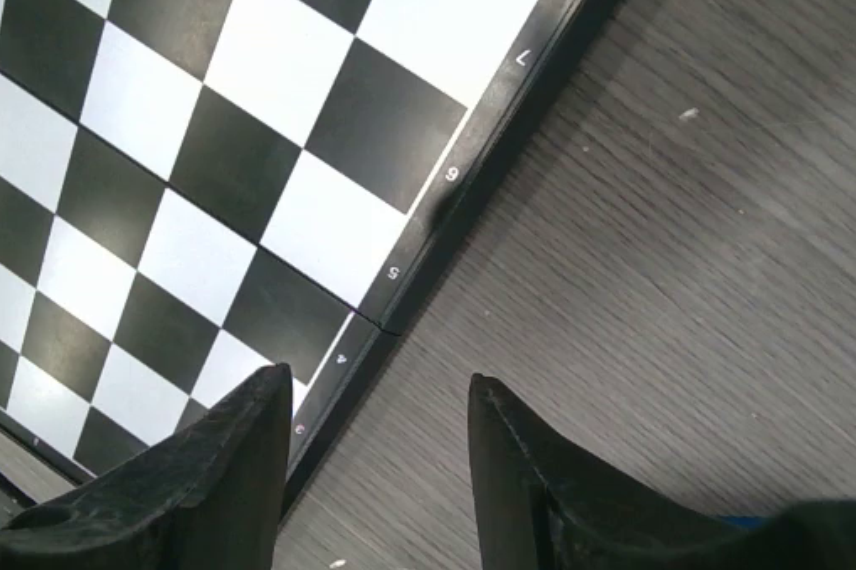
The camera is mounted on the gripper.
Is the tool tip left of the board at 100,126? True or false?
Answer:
False
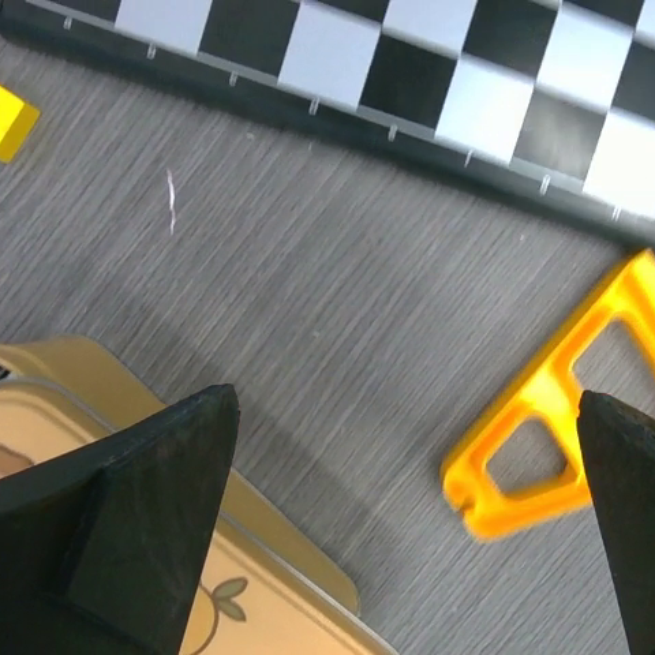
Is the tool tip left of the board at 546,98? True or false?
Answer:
True
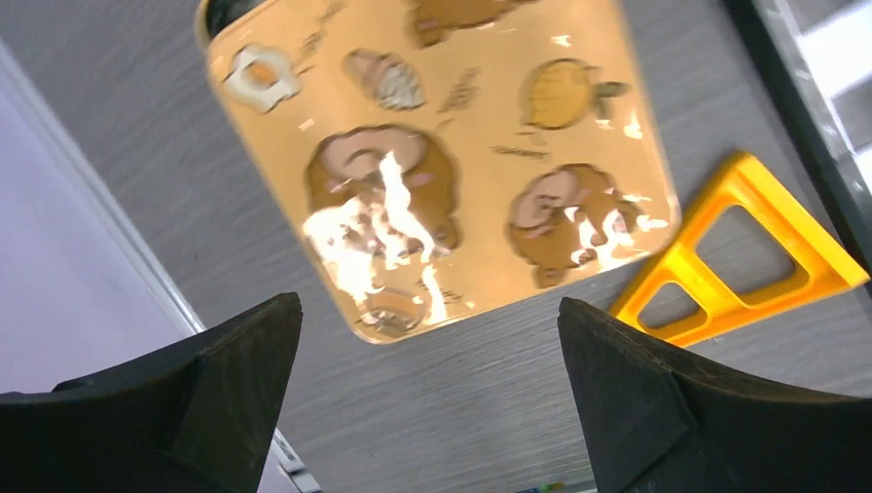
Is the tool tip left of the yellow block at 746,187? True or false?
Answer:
True
